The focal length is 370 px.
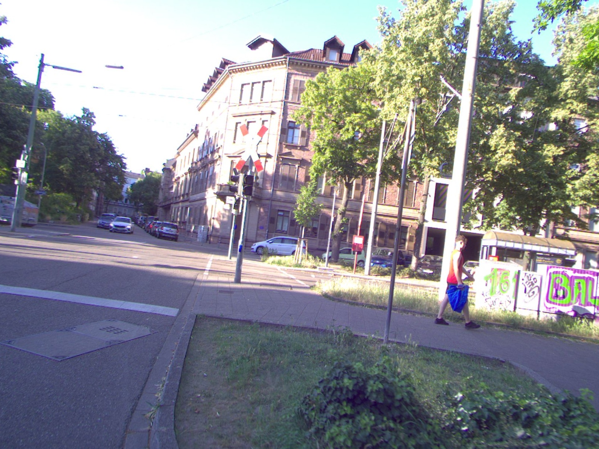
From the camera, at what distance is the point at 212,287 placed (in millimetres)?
8956

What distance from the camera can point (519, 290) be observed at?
28.9ft

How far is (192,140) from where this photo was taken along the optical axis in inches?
2005

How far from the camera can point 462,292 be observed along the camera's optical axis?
7292mm

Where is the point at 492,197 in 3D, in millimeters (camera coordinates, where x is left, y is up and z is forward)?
(-12945, 1715, 24737)

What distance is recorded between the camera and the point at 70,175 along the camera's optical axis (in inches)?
1821

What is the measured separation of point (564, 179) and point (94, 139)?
1857 inches

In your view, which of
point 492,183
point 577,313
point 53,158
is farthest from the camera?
point 53,158

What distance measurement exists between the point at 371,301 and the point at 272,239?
67.4ft

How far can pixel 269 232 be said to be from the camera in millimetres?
32726

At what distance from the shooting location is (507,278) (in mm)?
8815

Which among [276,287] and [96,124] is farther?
[96,124]

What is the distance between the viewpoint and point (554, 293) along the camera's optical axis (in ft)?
28.3

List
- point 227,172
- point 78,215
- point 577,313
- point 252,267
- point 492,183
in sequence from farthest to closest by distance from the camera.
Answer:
point 78,215 → point 227,172 → point 492,183 → point 252,267 → point 577,313

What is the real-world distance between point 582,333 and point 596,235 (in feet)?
107

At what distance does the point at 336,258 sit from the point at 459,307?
1677 cm

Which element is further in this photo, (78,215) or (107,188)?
(107,188)

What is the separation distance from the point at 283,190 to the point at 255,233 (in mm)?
4476

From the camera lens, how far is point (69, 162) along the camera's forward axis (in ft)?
138

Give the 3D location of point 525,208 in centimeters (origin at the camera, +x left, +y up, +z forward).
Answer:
(-1170, 79, 1902)

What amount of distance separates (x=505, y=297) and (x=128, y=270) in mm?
9558

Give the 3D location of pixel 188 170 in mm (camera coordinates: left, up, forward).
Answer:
(15087, 7011, 50704)

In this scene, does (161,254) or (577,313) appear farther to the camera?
(161,254)
